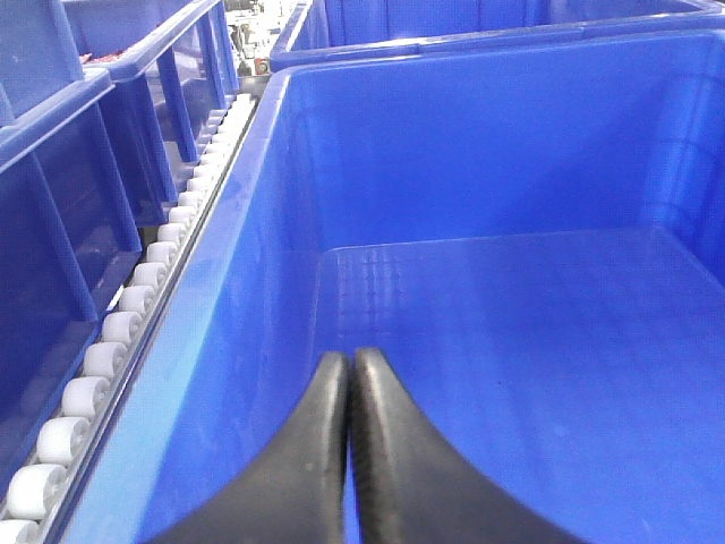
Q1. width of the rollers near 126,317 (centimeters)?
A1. Approx. 3 cm.

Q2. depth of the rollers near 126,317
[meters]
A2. Approx. 0.45 m.

